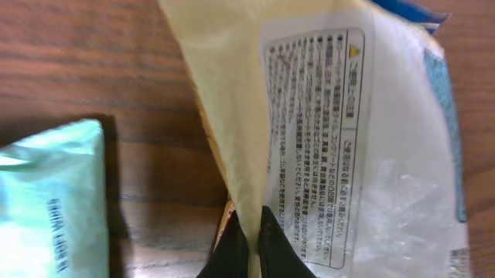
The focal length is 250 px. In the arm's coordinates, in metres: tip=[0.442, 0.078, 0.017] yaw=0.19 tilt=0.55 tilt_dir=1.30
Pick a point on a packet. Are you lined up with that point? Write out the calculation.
Packet: pixel (54, 235)
Going straight down, the gripper lands at: (244, 229)
Gap right in the image ~ -0.064 m
Gap up in the image ~ 0.001 m
Image right, in the arm's axes = (cos(yaw), sin(yaw)) = (cos(0.19), sin(0.19)) = (0.982, 0.189)
Image up, in the arm's axes = (-sin(yaw), cos(yaw)) = (-0.189, 0.982)
Move = gap right * image right + gap up * image up = -0.064 * (0.982, 0.189) + 0.001 * (-0.189, 0.982) = (-0.063, -0.011) m
New position = tip + move = (0.442, 0.078) + (-0.063, -0.011) = (0.379, 0.067) m
Distance to move = sqrt((-0.063)**2 + (-0.011)**2) = 0.064 m
Lined up (within 0.02 m)? 0.064 >= 0.02, so no
